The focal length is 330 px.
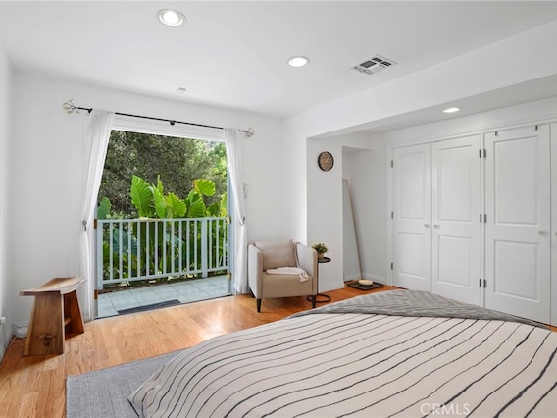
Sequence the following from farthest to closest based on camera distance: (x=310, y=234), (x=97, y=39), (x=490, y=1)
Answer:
(x=310, y=234)
(x=97, y=39)
(x=490, y=1)

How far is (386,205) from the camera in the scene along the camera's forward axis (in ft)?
15.8

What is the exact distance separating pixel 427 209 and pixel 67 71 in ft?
14.1

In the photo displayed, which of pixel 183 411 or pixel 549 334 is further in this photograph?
pixel 549 334

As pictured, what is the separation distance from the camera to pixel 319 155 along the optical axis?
4.38 metres

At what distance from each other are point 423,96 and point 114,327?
3612 mm

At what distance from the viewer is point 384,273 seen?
4859mm

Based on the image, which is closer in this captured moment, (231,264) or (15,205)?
(15,205)

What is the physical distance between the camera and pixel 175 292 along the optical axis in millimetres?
4509

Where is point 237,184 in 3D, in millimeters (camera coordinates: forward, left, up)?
(4142, 520, 306)

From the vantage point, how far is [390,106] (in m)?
3.19

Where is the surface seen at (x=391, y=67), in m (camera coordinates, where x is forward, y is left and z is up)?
(2.88, -0.99, 1.24)

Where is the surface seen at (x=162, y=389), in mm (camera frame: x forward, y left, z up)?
(1347, 485, -750)

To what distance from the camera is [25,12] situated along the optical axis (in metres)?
2.04

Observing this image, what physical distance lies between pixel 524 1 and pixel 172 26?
221 centimetres

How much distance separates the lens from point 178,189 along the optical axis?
252 inches

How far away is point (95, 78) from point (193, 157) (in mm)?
3543

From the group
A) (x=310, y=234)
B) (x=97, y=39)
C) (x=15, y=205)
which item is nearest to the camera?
(x=97, y=39)

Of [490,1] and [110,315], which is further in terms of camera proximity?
[110,315]

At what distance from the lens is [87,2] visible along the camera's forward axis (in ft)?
6.37

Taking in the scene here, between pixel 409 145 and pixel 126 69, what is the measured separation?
3.55 meters

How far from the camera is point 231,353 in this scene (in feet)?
4.15

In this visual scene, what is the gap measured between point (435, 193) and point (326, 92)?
1945 millimetres
